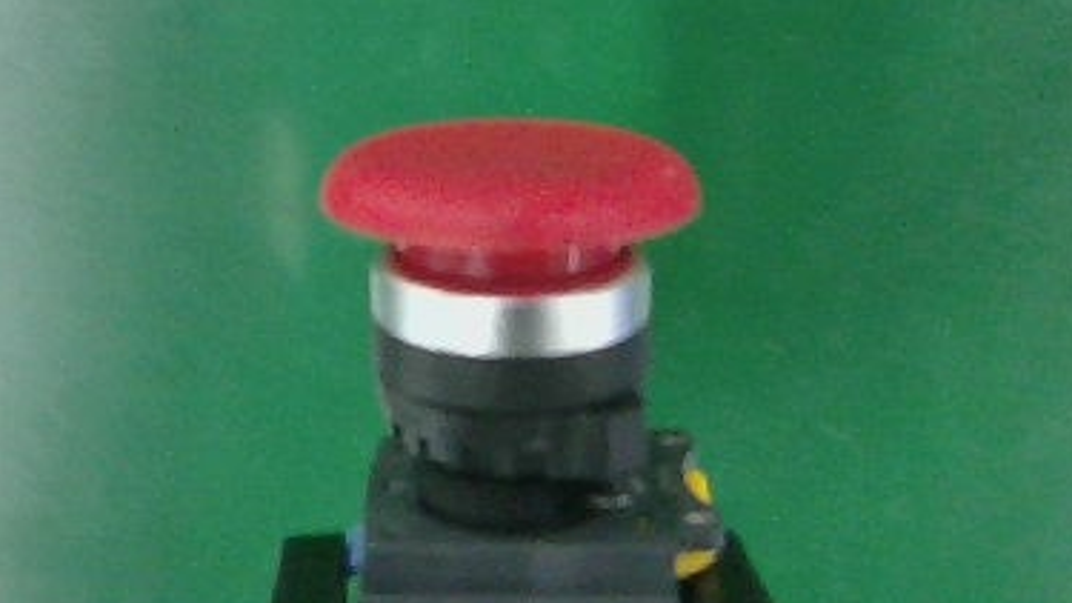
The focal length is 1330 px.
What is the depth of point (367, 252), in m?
0.22
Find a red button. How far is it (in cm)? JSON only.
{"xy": [481, 204], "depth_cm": 14.5}
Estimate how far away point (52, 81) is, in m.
0.22
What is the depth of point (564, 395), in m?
0.14
